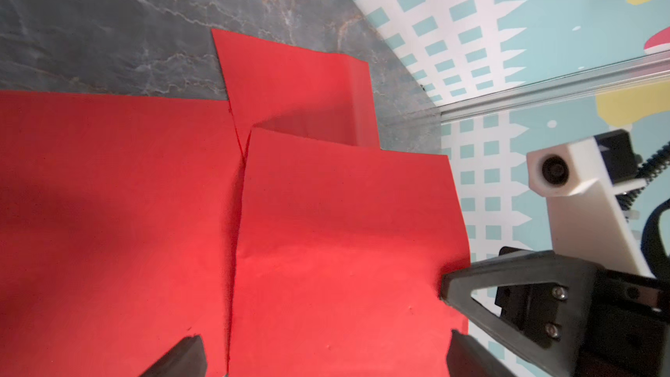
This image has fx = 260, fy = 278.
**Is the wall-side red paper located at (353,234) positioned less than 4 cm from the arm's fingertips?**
No

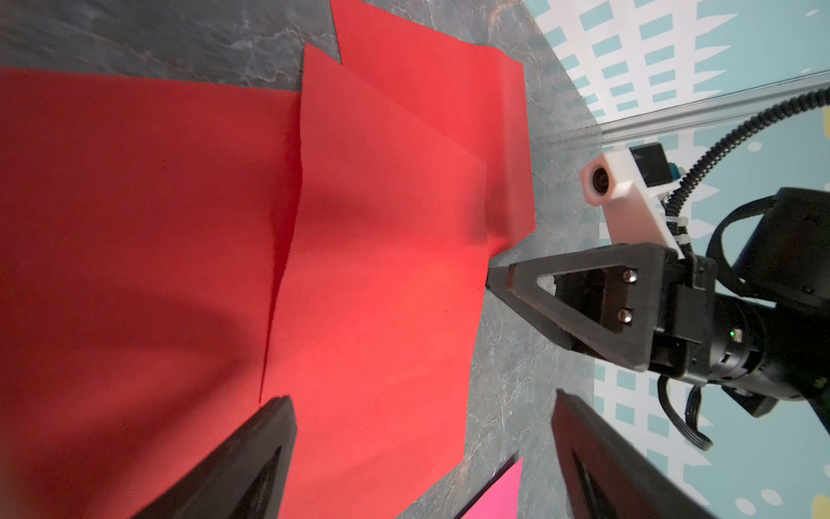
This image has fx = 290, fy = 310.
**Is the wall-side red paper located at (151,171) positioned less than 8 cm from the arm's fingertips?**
No

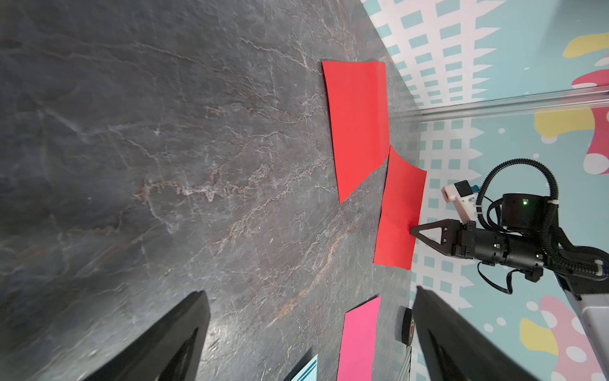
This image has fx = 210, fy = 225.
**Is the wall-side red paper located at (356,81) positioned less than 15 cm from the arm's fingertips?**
No

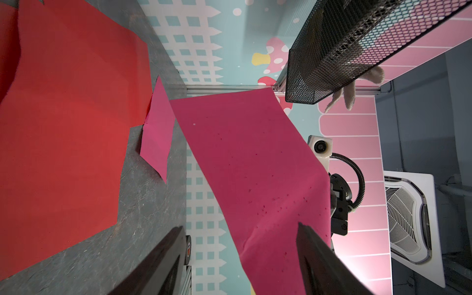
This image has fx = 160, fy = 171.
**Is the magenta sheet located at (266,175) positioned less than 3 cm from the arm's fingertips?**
No

